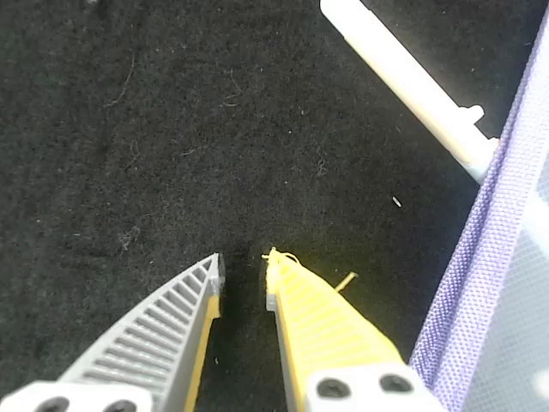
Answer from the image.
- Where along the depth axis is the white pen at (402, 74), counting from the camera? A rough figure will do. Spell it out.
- Fourteen centimetres.
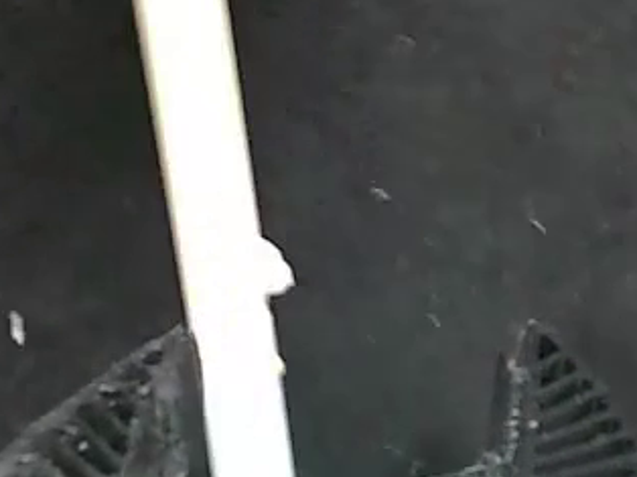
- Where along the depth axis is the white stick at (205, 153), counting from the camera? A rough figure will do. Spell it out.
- Fourteen centimetres.
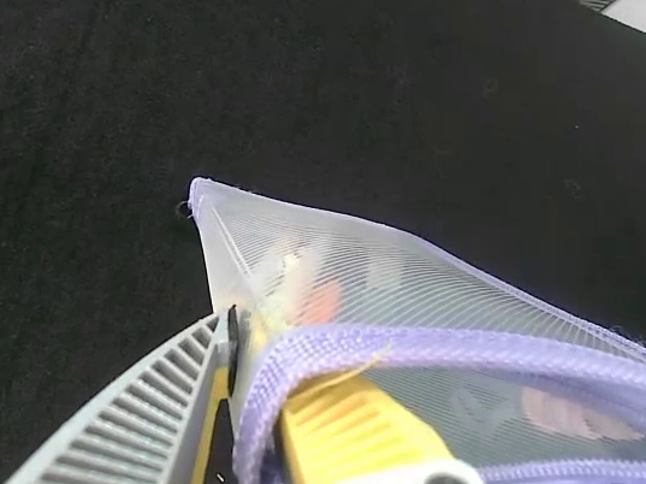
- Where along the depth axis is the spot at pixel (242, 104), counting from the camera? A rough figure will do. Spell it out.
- Thirty-one centimetres.
